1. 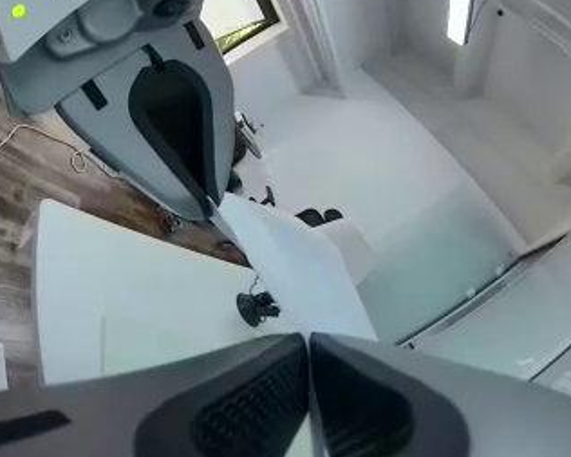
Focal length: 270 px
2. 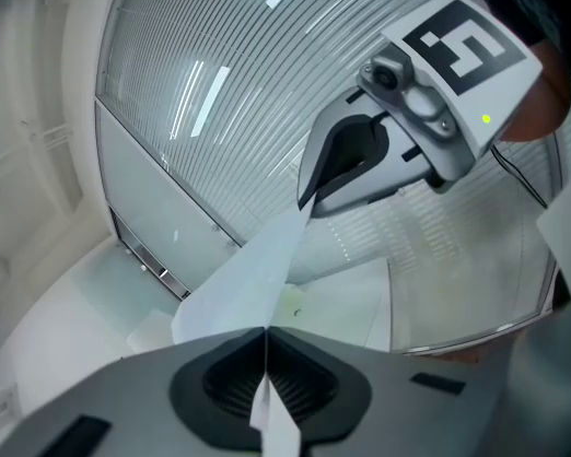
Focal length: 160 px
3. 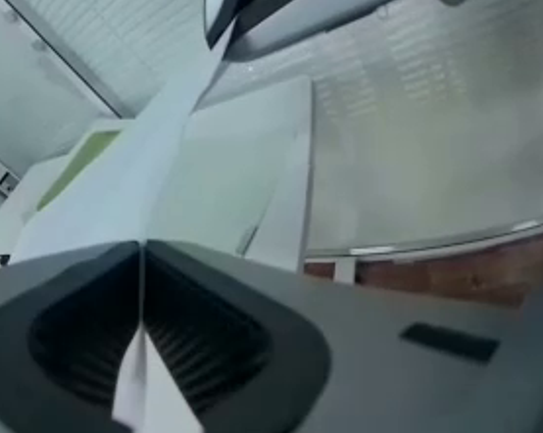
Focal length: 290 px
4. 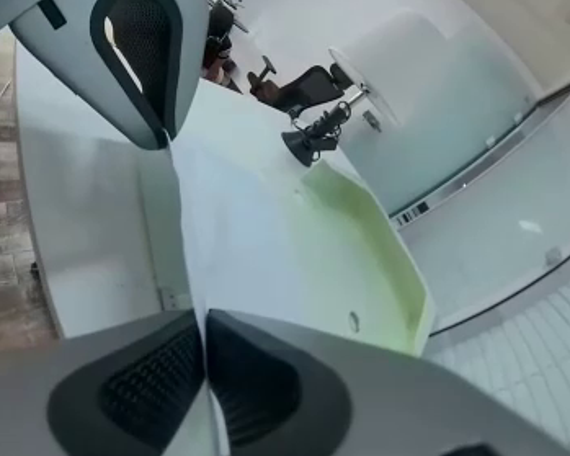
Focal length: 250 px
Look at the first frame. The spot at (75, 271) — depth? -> approximately 1.1 ft
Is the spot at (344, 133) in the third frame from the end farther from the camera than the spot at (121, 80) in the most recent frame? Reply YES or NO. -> YES
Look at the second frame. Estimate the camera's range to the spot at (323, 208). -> approximately 0.4 ft
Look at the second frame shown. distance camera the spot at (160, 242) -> approximately 3.5 ft
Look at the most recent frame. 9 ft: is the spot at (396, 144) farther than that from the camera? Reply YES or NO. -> NO
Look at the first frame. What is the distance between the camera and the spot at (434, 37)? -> approximately 7.7 ft
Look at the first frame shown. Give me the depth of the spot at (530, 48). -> approximately 4.9 ft
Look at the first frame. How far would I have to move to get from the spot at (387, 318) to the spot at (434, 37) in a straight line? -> approximately 10.1 ft
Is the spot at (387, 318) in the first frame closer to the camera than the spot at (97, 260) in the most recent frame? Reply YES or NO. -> NO
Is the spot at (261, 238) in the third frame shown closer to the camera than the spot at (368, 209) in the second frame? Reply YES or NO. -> YES
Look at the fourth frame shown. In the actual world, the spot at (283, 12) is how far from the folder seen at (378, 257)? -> approximately 9.0 ft
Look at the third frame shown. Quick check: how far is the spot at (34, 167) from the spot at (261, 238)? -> approximately 3.7 ft
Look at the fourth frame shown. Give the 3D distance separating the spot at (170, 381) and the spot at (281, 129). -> approximately 1.8 ft
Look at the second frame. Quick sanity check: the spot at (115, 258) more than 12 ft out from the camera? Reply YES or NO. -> NO
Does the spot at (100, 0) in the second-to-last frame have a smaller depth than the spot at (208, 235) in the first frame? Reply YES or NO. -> YES
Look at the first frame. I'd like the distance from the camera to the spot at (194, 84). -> approximately 0.4 ft
